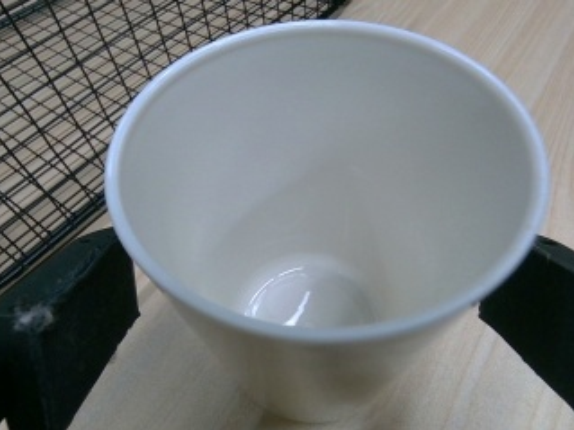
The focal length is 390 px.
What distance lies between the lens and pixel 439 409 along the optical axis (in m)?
0.133

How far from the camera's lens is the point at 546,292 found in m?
0.078

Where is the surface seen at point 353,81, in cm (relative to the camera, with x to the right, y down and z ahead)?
(1.6, -3.3, 9.7)

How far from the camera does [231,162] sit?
0.108m

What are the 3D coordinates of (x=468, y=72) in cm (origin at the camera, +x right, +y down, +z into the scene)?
(3.6, -2.8, 7.9)

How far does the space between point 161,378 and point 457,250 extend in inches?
4.45

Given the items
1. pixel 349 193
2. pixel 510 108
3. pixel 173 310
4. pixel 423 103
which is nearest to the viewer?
pixel 510 108

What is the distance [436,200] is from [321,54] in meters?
0.046

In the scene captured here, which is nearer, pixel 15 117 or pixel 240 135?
pixel 240 135

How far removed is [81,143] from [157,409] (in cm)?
14.6

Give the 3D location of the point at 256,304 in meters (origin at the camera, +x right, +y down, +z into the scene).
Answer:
(-0.011, 0.033, 0.144)

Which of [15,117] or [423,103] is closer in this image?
[423,103]

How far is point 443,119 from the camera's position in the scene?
0.291 ft

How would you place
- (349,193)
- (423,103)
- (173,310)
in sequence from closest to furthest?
(423,103)
(349,193)
(173,310)

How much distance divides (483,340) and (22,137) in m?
0.249

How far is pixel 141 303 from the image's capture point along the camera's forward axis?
15.8 cm

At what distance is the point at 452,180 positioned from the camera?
0.092 m

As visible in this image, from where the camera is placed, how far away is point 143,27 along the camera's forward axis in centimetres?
28.0

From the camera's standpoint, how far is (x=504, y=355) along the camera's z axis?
0.467 feet

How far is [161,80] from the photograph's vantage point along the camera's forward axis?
79 millimetres

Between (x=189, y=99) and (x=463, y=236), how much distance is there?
0.067 metres

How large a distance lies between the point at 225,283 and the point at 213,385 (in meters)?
0.041

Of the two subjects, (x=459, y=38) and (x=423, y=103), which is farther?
(x=459, y=38)
